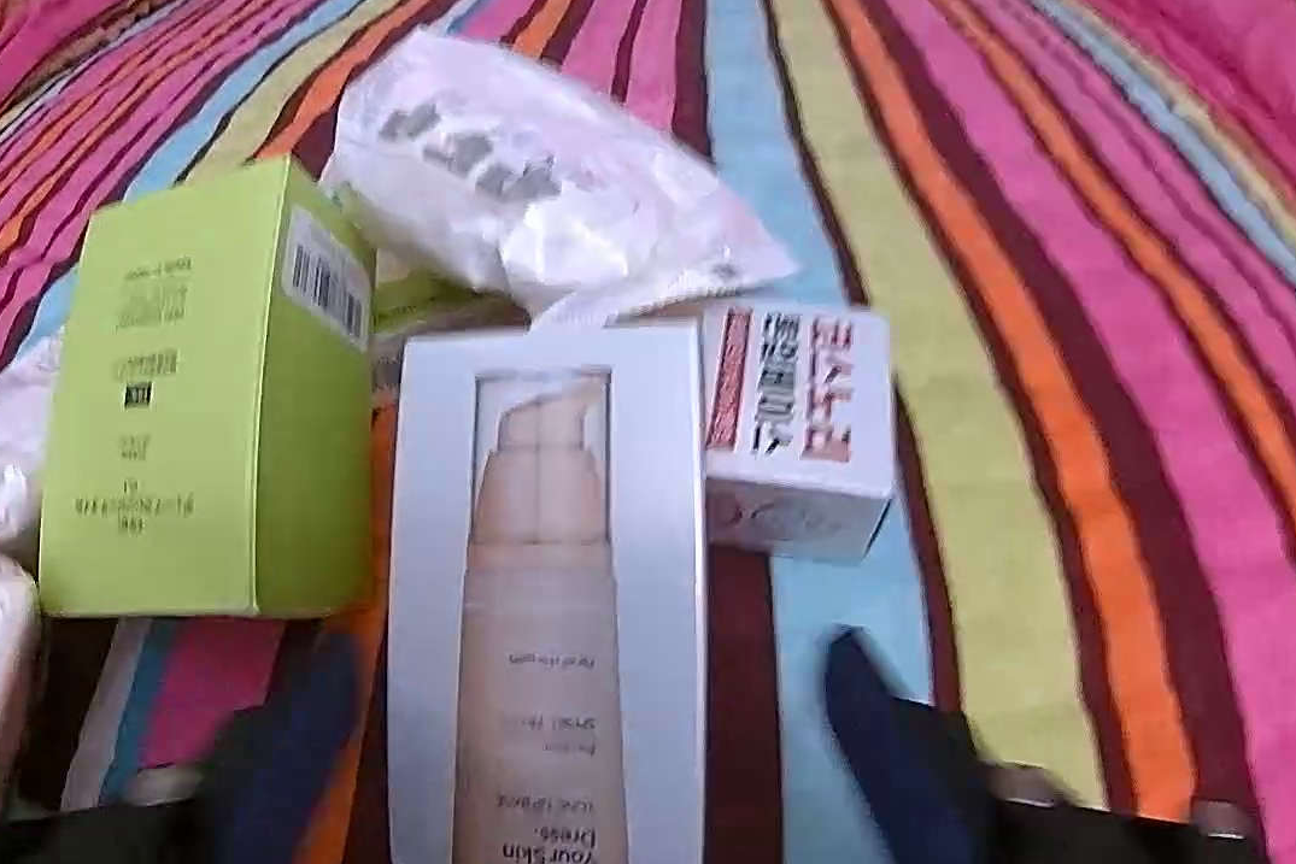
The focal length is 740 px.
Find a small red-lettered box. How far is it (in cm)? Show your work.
Position in the image: (798, 376)
Opposite edges: (797, 304), (801, 555)
Size in pixels = √((801 - 797)² + (555 - 304)²) = 251 px
Physical size ≈ 5.3 cm
Distance = focal length · physical size / size in pixels = 740 · 5.3 / 251 = 15.6 cm
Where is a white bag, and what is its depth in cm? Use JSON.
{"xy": [476, 164], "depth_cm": 13.8}
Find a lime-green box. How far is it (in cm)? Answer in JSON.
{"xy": [209, 480], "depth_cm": 11.4}
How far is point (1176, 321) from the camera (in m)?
0.19
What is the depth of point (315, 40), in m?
0.39
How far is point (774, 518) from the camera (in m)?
0.14
